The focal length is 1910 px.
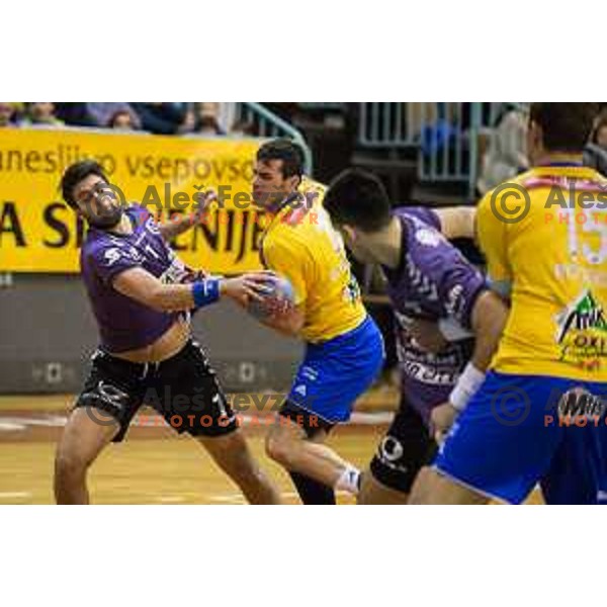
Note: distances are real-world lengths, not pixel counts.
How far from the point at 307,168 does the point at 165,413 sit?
7.36m

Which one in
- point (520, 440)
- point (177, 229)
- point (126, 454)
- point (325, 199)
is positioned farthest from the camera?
point (126, 454)

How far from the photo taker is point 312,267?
1050 cm

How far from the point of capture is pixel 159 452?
50.5 feet

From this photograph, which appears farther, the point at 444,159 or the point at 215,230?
the point at 444,159

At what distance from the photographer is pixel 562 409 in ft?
23.4

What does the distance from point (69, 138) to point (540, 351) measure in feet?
33.7

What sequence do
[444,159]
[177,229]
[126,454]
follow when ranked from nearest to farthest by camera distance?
1. [177,229]
2. [126,454]
3. [444,159]

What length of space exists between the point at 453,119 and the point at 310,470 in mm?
11231

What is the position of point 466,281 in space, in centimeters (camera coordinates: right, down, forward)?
(70, -9, 820)

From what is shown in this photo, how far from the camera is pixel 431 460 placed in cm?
960

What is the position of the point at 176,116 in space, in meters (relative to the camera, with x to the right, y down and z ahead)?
(-1.21, -1.78, 18.22)

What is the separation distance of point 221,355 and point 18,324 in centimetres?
192

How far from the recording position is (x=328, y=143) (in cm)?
2108

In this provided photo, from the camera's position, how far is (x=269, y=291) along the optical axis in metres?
9.70

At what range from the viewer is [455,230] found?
9.83 m

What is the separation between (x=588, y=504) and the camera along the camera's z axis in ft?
24.1

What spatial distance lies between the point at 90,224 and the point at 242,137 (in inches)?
288

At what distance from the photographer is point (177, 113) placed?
723 inches

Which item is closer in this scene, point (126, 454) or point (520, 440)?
point (520, 440)

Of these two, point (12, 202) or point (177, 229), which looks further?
point (12, 202)

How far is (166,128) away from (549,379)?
36.9 feet

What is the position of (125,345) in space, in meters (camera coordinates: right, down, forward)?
(-0.99, 0.23, 10.60)
